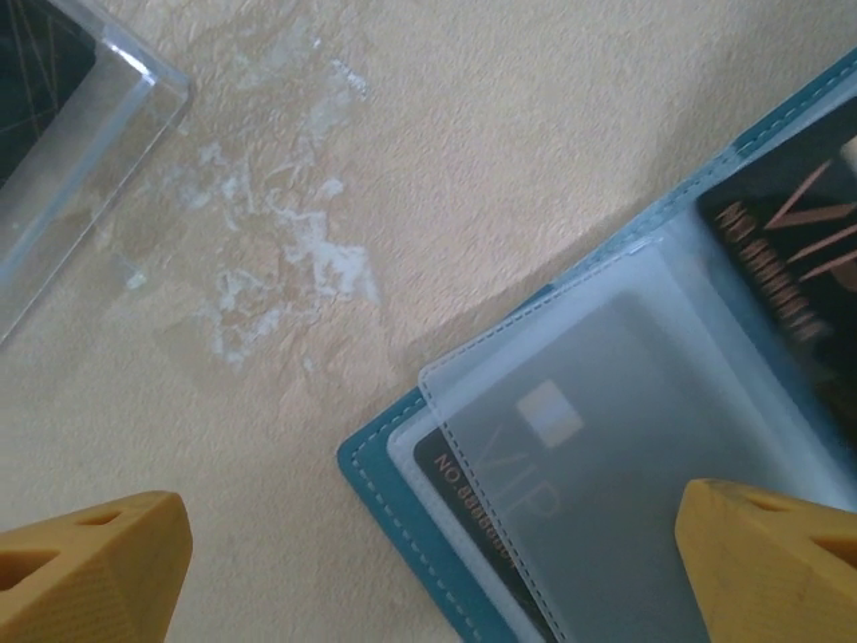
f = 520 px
If this photo were rotated 90 degrees counterclockwise, would the black card at pixel [781, 215] end up nearer the top or bottom?

top

Which side of the gripper, right or left, faces away from the black card at pixel [781, 215] in the camera image?

left

